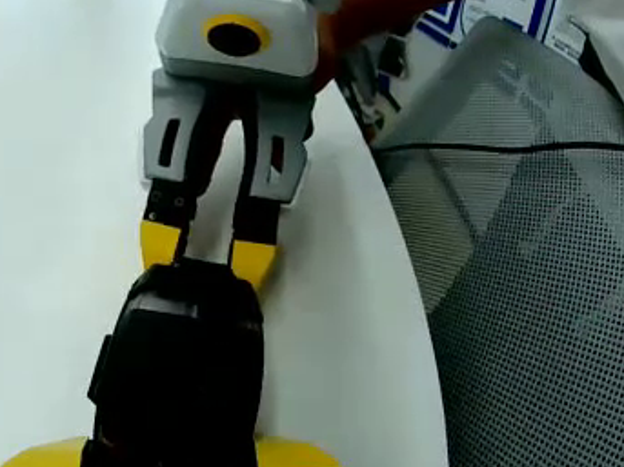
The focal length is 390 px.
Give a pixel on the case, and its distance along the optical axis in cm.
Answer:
[175, 378], 8.6 cm

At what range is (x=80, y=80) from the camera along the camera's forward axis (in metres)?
0.345

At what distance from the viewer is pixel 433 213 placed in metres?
0.334

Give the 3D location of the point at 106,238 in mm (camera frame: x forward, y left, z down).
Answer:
(207, 122, 3)

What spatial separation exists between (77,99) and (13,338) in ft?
0.887

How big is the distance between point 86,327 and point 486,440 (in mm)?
238

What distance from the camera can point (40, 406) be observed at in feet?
0.417

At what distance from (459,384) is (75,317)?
24.1 centimetres

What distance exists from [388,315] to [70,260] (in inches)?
7.79

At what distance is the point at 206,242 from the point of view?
23.3cm

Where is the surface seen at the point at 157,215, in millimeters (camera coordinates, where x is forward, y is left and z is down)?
(181, 77, -9)

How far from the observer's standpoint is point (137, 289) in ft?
0.312

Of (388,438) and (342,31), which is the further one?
(342,31)

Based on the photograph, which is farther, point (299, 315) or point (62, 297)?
point (299, 315)

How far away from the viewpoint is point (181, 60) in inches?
6.56

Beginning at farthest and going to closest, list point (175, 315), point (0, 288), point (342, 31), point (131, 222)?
point (342, 31) > point (131, 222) > point (0, 288) > point (175, 315)

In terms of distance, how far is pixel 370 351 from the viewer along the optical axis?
216 mm

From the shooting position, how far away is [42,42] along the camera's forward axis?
1.354 feet
